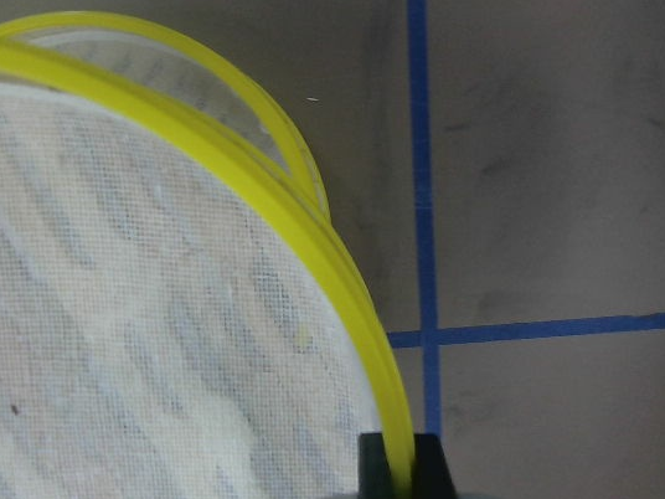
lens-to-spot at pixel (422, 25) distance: 30.4 centimeters
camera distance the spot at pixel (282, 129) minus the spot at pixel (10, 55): 16.1 centimeters
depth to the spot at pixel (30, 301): 16.2 centimeters
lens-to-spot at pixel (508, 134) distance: 31.3 centimeters
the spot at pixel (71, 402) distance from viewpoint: 16.6 centimeters
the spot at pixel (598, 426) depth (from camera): 34.1 centimeters
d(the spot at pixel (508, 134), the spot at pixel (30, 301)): 24.7 centimeters
